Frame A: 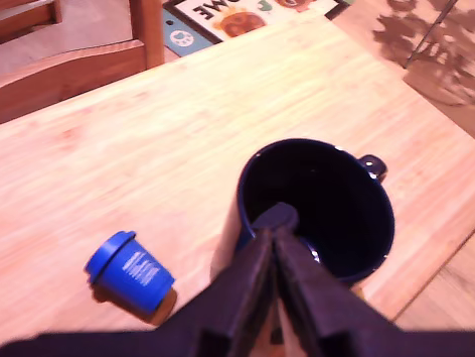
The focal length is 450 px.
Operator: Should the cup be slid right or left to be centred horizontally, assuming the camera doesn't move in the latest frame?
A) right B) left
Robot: A)
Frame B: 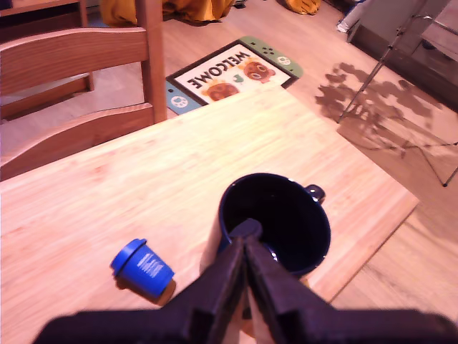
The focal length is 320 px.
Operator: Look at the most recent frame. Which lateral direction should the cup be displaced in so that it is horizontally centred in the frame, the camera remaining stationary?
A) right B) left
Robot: A)
